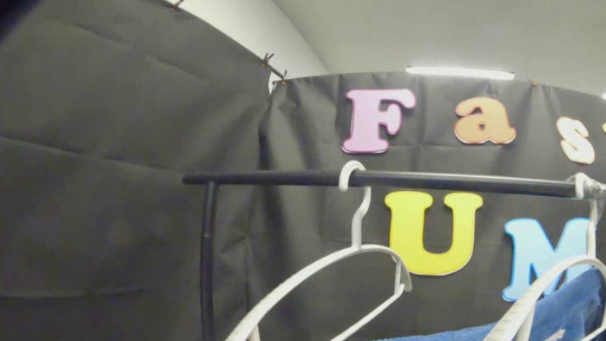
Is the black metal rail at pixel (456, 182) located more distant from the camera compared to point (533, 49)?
no
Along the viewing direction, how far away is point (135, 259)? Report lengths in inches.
approximately 24.2 inches
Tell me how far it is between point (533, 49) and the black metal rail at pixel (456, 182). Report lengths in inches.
approximately 117.4 inches
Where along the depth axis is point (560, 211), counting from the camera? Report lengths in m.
approximately 0.632 meters
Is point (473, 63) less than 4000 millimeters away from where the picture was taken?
yes
